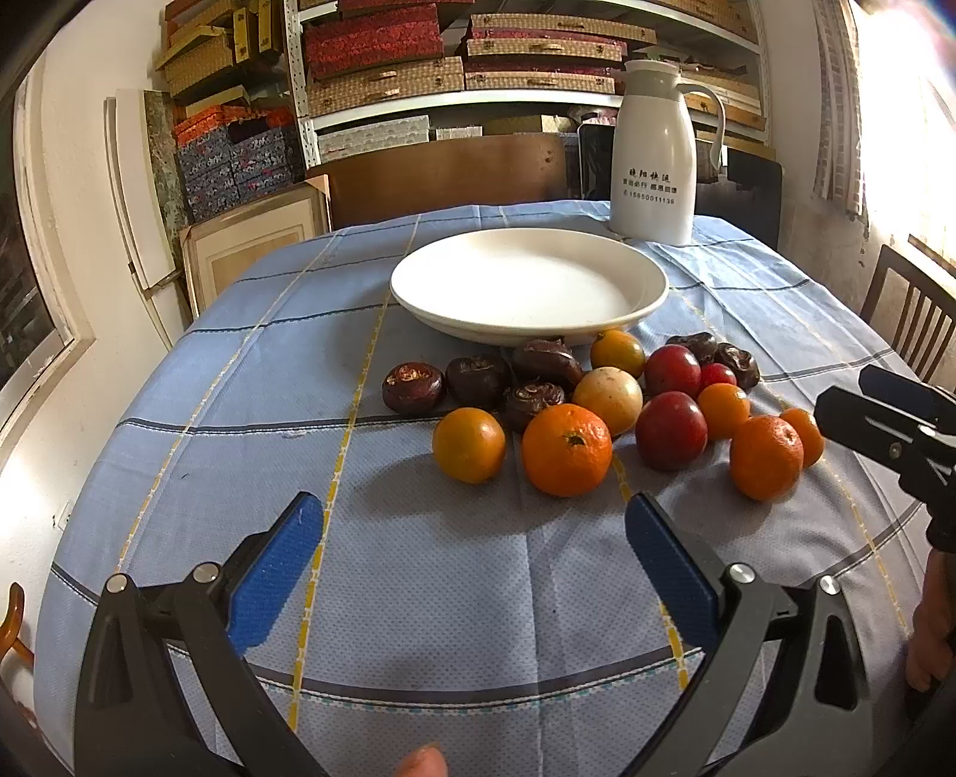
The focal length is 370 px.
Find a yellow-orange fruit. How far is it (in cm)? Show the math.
Position in the image: (469, 445)
Edge pixels: (459, 482), (477, 408)
Size in pixels = √((477 - 459)² + (482 - 408)²) = 76 px
Physical size ≈ 3.7 cm
Distance from the camera = focal length × physical size / size in pixels = 370 × 3.7 / 76 = 18.0 cm
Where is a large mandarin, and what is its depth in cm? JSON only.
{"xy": [567, 449], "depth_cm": 15.6}
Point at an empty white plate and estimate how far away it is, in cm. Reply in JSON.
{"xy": [418, 287], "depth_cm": 33.6}
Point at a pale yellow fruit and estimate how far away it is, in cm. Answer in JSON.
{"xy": [609, 400], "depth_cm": 18.9}
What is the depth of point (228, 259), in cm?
106.6
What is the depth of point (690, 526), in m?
0.150
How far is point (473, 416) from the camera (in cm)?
17.8
